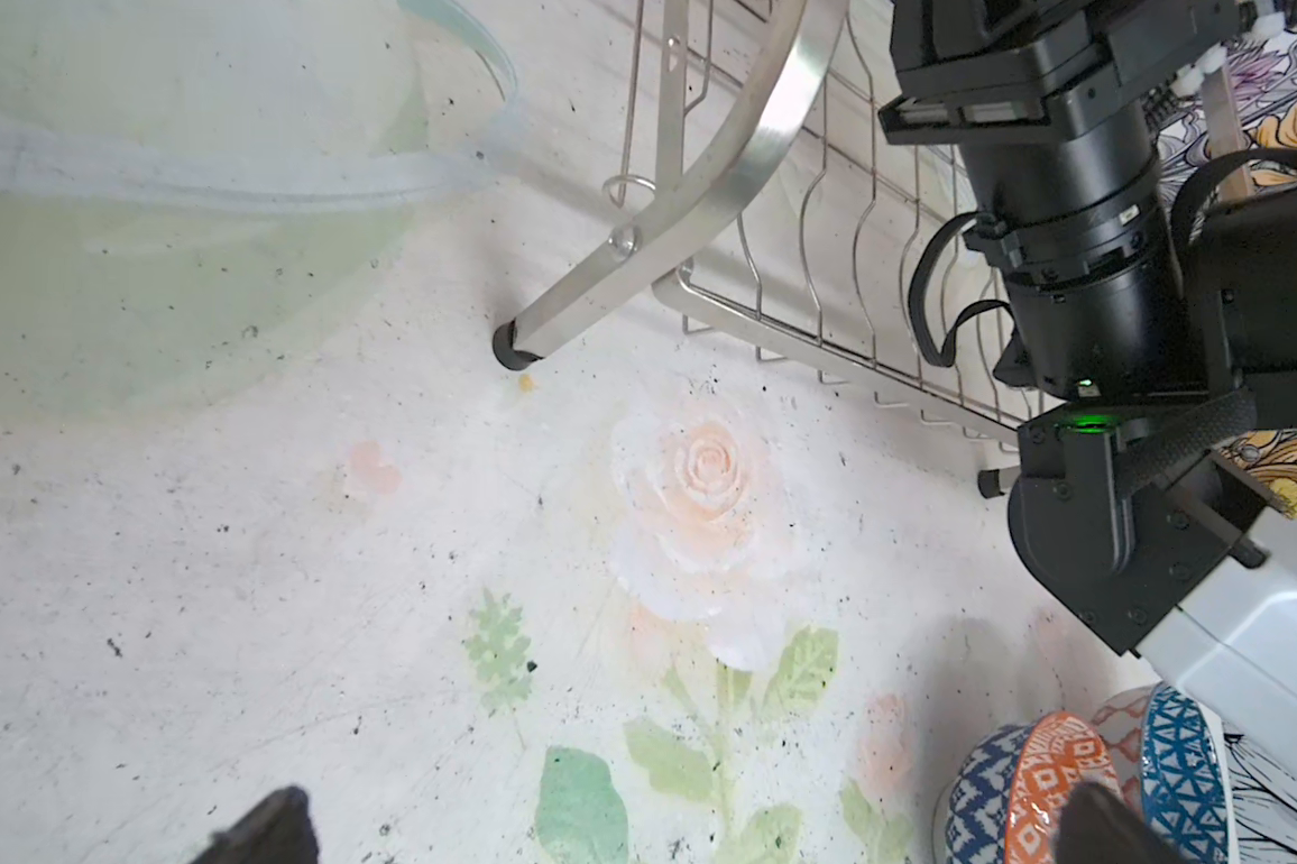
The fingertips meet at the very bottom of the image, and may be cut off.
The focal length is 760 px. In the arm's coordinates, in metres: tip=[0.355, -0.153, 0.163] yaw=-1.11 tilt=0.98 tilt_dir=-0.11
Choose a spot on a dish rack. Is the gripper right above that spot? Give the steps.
Dish rack: at (761, 152)
Going straight down, the gripper lands at: (328, 748)
Gap right in the picture ≈ 0.038 m
Gap up in the picture ≈ 0.122 m
Picture right, in the arm's axes = (cos(yaw), sin(yaw)) = (cos(-1.11), sin(-1.11)) = (0.445, -0.896)
Picture up, in the arm's axes = (-sin(yaw), cos(yaw)) = (0.896, 0.445)
Move = gap right × picture right + gap up × picture up = 0.038 × (0.445, -0.896) + 0.122 × (0.896, 0.445) = (0.126, 0.020) m
Goal = tip + move = (0.355, -0.153) + (0.126, 0.020) = (0.481, -0.133) m
Length of the move = √(0.126² + 0.020²) = 0.128 m
Lined up (within 0.02 m)? 0.128 ≥ 0.02, so no
